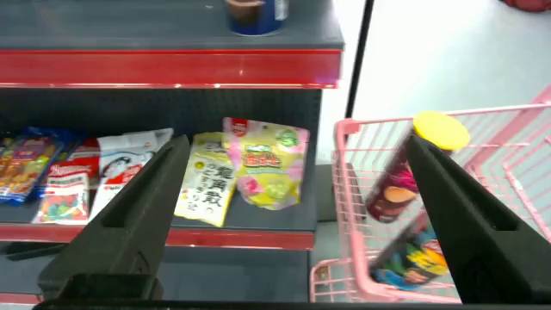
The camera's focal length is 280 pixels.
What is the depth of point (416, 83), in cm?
194.5
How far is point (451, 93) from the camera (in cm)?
189.1
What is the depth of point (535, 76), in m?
1.982
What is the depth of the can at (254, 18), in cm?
30.5
